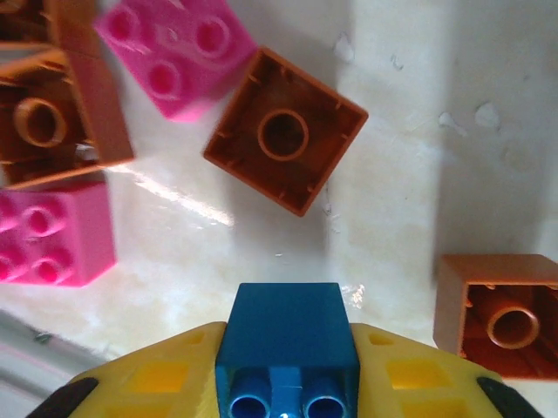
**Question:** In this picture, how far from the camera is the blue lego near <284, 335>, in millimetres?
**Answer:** 82 millimetres or so.

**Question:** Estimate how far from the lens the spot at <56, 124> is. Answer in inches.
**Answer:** I'd say 3.9 inches.

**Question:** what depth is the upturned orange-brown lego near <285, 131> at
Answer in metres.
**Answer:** Roughly 0.101 metres from the viewpoint.

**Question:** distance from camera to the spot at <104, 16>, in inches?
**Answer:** The camera is 3.3 inches from the spot at <104, 16>.

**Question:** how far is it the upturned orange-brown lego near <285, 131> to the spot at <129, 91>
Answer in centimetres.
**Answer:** Estimated: 5.4 centimetres.

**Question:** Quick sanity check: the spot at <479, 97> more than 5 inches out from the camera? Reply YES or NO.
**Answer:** NO

